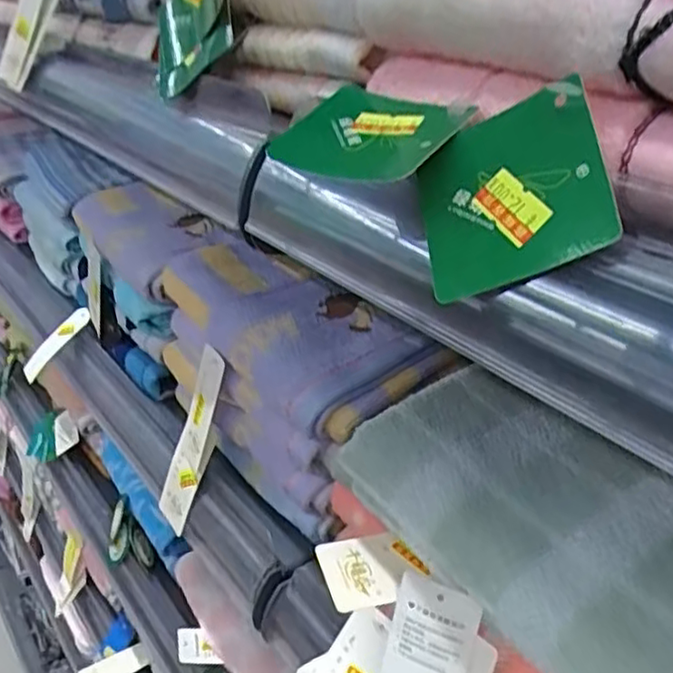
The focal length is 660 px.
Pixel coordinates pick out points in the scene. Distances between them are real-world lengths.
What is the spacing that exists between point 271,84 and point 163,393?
0.284m

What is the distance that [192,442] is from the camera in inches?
17.36

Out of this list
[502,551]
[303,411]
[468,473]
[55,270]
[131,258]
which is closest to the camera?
[502,551]

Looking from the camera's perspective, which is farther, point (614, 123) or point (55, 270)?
point (55, 270)

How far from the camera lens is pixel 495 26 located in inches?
7.62

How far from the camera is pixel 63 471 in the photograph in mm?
847

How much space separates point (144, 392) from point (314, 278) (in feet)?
0.599

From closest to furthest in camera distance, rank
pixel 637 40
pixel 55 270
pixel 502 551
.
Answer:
pixel 637 40
pixel 502 551
pixel 55 270

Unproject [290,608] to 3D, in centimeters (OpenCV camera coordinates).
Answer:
(-2.6, 15.3, 37.1)

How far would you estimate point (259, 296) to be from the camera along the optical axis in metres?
0.416

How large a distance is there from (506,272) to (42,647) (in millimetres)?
1604

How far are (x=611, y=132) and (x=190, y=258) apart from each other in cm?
34.0

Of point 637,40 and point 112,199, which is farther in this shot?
point 112,199

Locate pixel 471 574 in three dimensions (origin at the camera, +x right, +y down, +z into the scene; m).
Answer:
(0.053, 0.094, 0.260)

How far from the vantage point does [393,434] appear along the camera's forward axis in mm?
311

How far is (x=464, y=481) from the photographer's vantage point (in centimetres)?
28.4

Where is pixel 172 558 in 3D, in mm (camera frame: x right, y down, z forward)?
(-150, 204, 607)

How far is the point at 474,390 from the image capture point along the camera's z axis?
0.344 meters

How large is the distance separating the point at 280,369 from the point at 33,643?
1.427 m

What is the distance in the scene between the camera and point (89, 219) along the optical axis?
59.5 cm

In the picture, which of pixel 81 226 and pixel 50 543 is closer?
pixel 81 226

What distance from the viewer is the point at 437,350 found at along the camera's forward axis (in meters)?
0.373

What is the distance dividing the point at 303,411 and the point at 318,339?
0.051 metres
